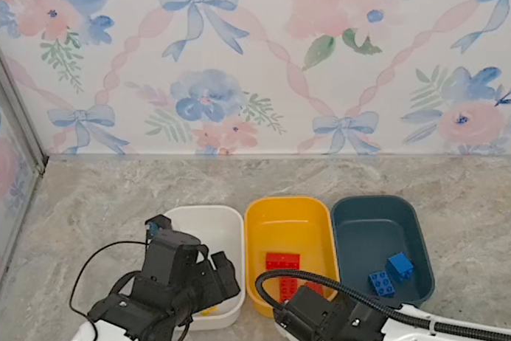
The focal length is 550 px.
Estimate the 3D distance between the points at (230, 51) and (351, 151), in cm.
37.1
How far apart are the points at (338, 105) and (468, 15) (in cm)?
29.9
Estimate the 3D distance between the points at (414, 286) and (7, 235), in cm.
83.4
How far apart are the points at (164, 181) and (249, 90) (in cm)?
26.7
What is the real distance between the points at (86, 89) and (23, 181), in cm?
26.9
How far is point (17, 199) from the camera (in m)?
1.193
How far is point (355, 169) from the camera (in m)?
1.215
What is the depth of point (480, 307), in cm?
100.3
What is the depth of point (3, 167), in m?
1.134
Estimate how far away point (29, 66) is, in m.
1.086
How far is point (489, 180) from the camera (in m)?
1.201
